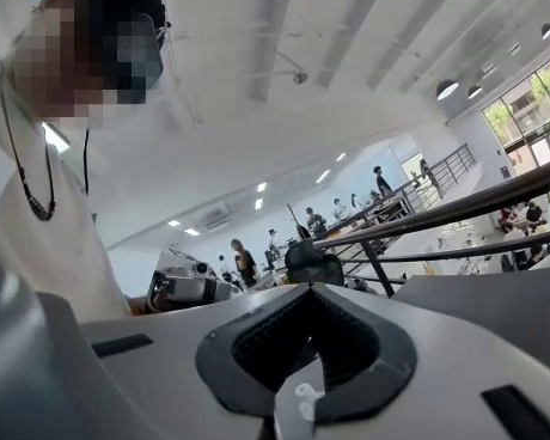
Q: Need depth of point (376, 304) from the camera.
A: Somewhere near 8.1 cm.
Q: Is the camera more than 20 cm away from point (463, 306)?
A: Yes.
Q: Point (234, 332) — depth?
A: 7.5 cm, roughly.
